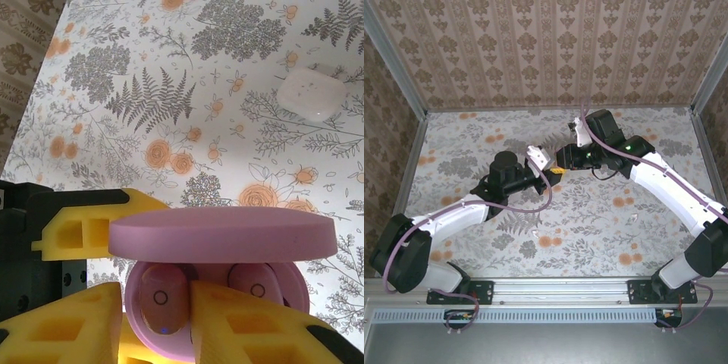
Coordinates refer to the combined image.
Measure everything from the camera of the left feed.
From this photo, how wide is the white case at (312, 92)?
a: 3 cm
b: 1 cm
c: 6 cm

c

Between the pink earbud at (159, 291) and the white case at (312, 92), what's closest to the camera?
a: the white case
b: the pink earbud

b

